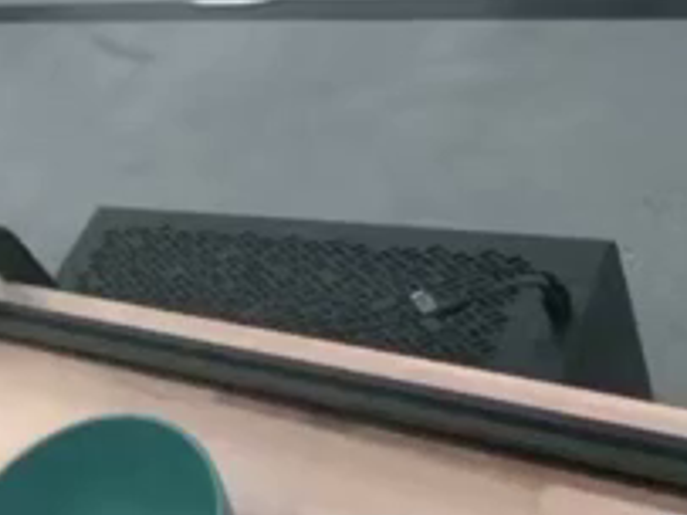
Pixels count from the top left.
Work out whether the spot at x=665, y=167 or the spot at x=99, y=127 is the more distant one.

The spot at x=99, y=127

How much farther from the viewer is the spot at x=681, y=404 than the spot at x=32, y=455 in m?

Around 0.95 m

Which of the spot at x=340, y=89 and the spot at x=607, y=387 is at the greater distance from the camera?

The spot at x=340, y=89

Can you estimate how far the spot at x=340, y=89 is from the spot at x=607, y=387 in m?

Around 1.36 m

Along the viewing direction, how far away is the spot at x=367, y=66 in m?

Around 2.28 m

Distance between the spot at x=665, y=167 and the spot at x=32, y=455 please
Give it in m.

Around 1.46 m

